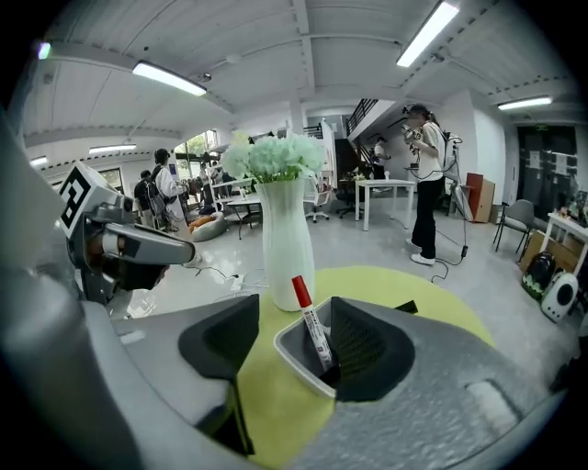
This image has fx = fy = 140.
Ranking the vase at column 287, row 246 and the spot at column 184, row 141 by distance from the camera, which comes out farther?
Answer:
the spot at column 184, row 141
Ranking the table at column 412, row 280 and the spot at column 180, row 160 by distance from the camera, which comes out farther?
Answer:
the spot at column 180, row 160
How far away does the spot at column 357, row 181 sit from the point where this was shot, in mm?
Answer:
2148 millimeters
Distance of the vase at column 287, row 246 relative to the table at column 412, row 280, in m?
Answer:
0.313 meters
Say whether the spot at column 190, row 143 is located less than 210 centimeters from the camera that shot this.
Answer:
no
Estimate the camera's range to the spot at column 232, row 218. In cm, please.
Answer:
300.1 centimeters
